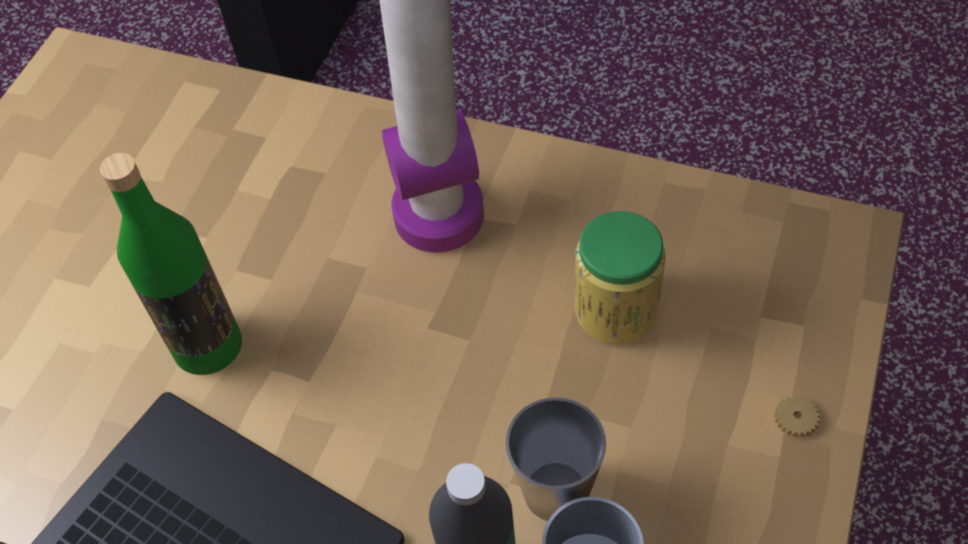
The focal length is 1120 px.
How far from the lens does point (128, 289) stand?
1265mm

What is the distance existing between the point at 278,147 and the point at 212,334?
1.028 feet

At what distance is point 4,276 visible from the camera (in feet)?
4.216

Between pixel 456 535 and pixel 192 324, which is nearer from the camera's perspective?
pixel 456 535

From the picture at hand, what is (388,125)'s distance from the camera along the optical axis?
1.384 meters

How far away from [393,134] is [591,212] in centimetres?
25.9

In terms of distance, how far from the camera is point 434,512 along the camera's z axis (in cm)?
92.5

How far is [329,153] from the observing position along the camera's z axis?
4.473ft

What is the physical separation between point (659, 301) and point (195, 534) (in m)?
0.522

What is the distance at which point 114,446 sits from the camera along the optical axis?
3.785 ft

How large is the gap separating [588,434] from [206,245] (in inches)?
20.47

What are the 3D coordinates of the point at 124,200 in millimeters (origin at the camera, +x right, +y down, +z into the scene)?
(-316, -63, 986)

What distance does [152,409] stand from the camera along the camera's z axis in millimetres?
1161

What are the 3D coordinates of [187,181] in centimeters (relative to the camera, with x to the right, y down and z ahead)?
(-35.6, -10.9, 135.0)

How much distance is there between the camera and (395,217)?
4.135ft

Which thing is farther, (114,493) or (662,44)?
(662,44)

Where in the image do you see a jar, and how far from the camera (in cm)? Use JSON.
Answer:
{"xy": [618, 276], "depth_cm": 108.7}

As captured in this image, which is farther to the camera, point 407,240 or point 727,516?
point 407,240
